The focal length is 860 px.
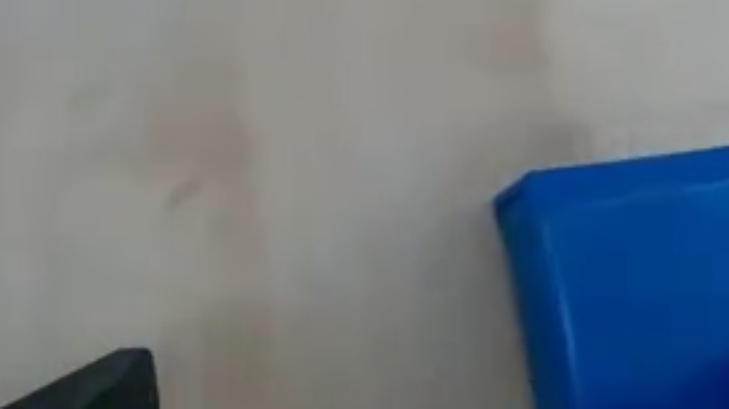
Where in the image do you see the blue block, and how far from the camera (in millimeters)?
[666,381], 108 millimeters

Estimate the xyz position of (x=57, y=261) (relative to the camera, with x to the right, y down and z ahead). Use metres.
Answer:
(-0.042, 0.008, 0.119)

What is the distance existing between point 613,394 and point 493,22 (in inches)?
2.22

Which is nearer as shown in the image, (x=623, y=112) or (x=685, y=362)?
(x=685, y=362)

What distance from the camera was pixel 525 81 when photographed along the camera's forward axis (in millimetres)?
128

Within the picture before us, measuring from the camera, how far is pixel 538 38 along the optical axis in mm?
128

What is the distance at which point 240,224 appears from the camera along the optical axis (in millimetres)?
122

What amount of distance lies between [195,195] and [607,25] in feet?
0.22

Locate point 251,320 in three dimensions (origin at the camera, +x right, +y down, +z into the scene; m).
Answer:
(-0.016, 0.016, 0.121)

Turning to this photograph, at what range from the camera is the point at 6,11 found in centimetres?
12.2

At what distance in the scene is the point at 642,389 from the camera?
107mm

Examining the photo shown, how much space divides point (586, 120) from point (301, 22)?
0.145 ft

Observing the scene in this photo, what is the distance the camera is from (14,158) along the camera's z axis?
0.393ft

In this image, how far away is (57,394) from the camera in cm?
9.0

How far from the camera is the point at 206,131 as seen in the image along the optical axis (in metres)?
0.12
